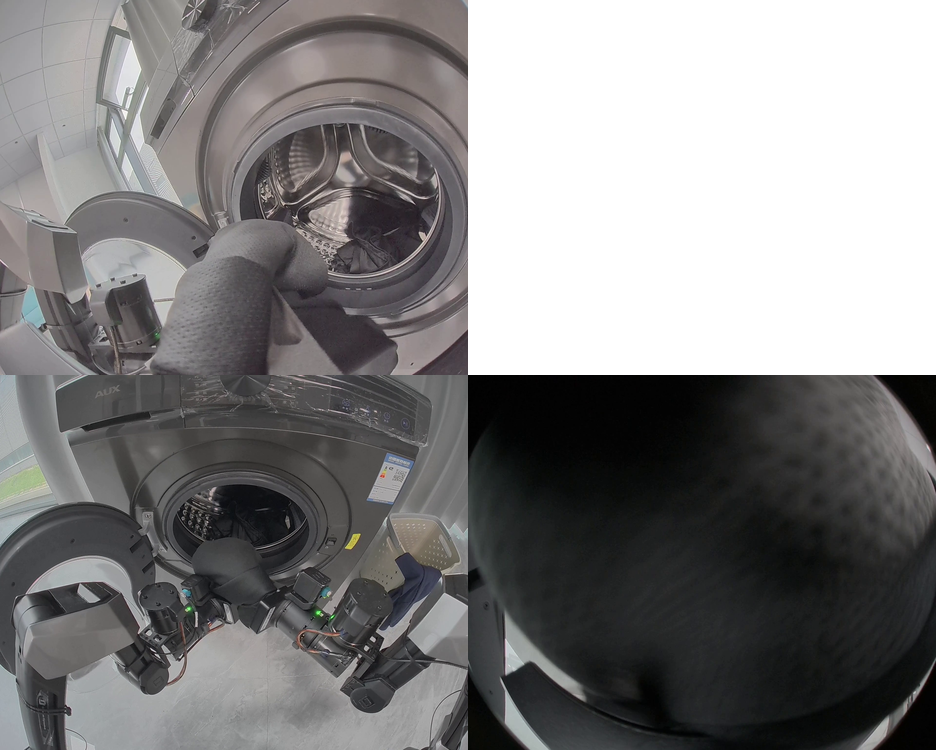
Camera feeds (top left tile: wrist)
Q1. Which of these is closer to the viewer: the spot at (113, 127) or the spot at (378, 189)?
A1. For the spot at (113, 127) versus the spot at (378, 189), closer to the camera is the spot at (378, 189).

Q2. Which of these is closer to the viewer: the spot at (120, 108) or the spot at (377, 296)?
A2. For the spot at (120, 108) versus the spot at (377, 296), closer to the camera is the spot at (377, 296).

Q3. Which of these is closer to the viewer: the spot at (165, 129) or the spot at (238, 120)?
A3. For the spot at (165, 129) versus the spot at (238, 120), closer to the camera is the spot at (238, 120).

